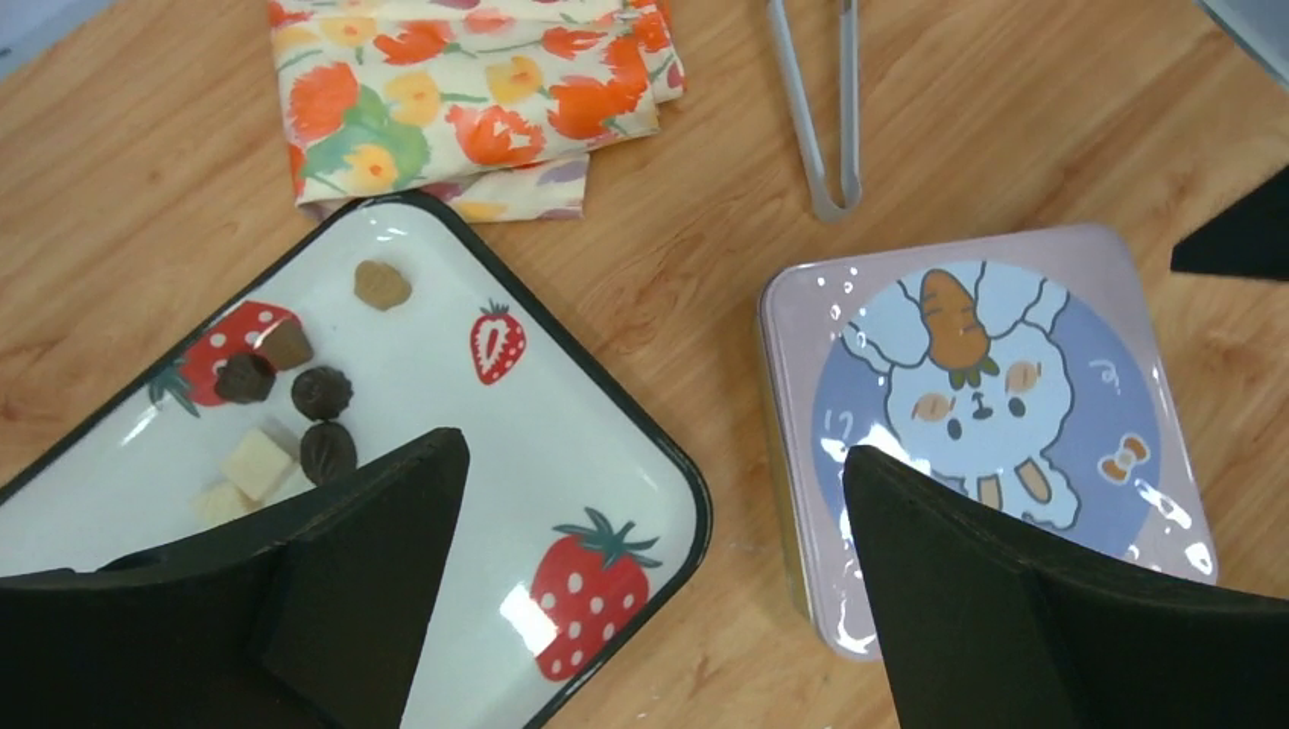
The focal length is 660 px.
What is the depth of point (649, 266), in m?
0.371
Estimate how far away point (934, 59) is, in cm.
40.0
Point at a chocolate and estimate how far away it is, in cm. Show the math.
Position in the image: (319, 391)
Edge pixels: (322, 366), (322, 419)
Span in pixels = 419 − 366 = 53 px
Physical span ≈ 2.8 cm
Distance = focal length × physical span ÷ span in pixels = 660 × 2.8 ÷ 53 = 34.9 cm
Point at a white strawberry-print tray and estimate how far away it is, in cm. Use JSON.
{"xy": [584, 527], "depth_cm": 34.6}
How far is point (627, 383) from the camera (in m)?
0.361
